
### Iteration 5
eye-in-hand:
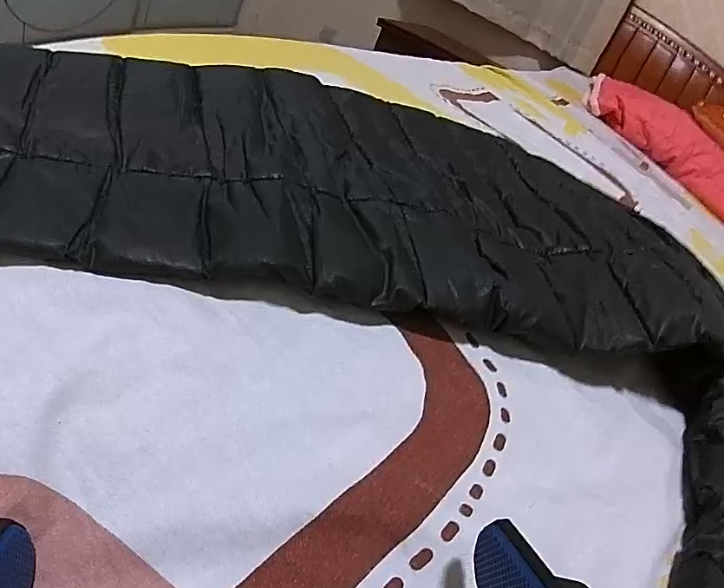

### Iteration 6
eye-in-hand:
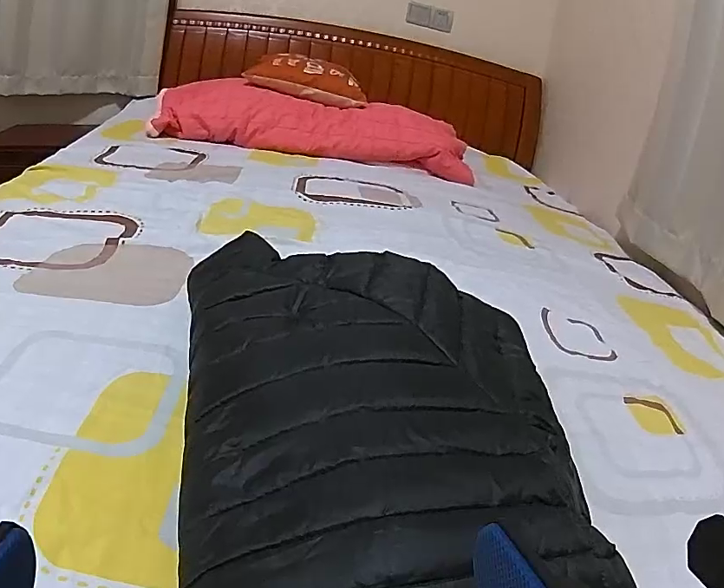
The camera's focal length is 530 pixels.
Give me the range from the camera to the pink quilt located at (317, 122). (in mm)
about 1393 millimetres
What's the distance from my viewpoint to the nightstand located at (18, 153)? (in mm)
about 1426 millimetres
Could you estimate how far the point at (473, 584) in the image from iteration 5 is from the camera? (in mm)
about 118 millimetres
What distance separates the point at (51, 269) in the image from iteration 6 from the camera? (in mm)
about 551 millimetres
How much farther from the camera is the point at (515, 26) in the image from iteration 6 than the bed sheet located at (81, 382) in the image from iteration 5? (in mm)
1678 millimetres
